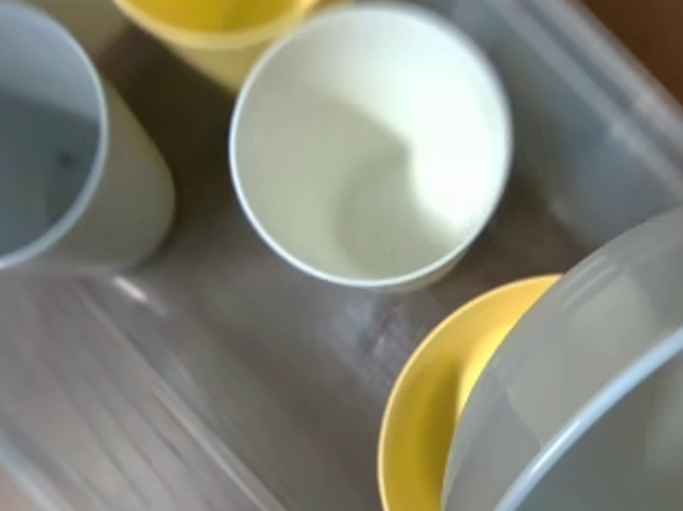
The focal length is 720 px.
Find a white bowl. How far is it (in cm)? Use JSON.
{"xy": [373, 124], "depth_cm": 25.1}
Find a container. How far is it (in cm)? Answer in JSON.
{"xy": [172, 388], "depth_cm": 28.4}
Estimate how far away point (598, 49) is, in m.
0.280
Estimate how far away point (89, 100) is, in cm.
25.0
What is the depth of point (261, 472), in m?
0.282
